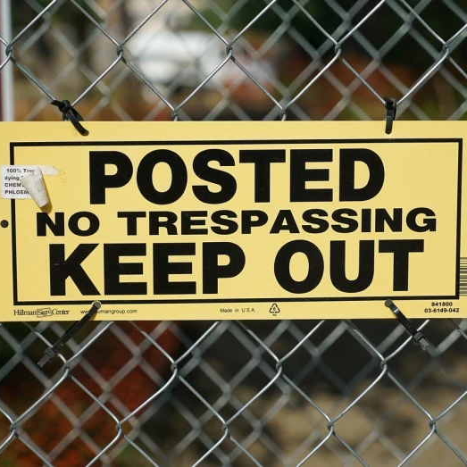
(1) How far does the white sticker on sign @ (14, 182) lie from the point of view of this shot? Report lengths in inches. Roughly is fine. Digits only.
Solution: 29
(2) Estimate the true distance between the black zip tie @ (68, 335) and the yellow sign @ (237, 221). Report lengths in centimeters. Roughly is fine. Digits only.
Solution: 15
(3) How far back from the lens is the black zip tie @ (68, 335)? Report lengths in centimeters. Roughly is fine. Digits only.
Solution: 73
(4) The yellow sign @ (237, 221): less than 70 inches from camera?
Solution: Yes
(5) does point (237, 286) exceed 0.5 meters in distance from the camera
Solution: Yes
